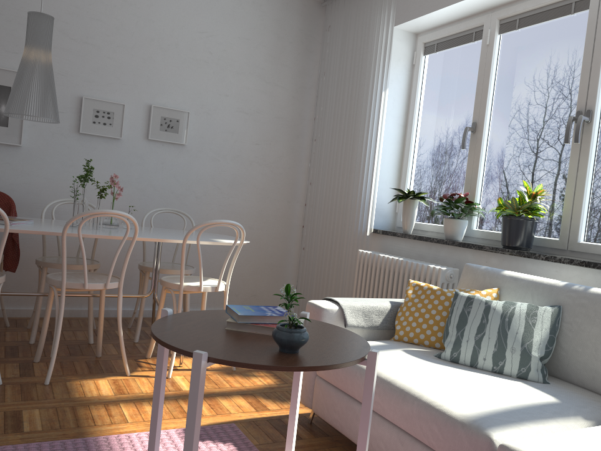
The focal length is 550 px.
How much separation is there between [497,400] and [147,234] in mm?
2254

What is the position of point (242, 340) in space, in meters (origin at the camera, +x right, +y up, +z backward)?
(-0.15, -0.31, -1.47)

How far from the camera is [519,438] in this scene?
5.51ft

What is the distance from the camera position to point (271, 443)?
7.90ft

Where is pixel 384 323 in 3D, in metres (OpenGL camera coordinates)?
(0.41, -0.47, -2.67)

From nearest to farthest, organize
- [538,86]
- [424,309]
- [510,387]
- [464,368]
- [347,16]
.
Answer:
1. [510,387]
2. [464,368]
3. [424,309]
4. [538,86]
5. [347,16]

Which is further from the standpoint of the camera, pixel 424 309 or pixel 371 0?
pixel 371 0

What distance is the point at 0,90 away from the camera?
3893 millimetres

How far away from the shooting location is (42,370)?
9.91ft

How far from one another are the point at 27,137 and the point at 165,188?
1.07 meters

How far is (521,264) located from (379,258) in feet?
3.24

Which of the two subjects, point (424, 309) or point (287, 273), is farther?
point (287, 273)

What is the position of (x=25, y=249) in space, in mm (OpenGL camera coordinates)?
(-2030, -180, -4090)

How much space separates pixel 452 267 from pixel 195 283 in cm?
154

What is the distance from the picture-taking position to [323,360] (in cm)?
136

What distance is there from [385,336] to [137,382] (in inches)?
53.8

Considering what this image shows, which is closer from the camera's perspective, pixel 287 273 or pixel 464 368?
pixel 464 368

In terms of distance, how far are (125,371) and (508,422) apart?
219 centimetres

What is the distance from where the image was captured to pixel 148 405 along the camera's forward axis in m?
2.68

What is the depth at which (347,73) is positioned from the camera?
14.8ft

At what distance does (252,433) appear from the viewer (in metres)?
2.50

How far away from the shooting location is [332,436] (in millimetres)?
2551

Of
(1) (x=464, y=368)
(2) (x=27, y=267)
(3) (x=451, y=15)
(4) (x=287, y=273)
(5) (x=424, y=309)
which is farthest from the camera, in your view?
(4) (x=287, y=273)
